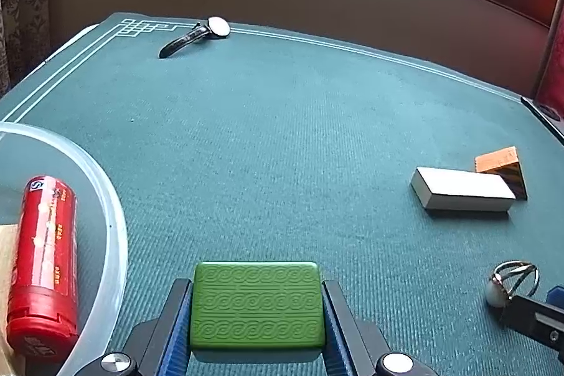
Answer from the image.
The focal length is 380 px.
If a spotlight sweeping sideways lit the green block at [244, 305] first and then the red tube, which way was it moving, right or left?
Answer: left
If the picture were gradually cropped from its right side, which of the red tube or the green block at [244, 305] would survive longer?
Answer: the red tube
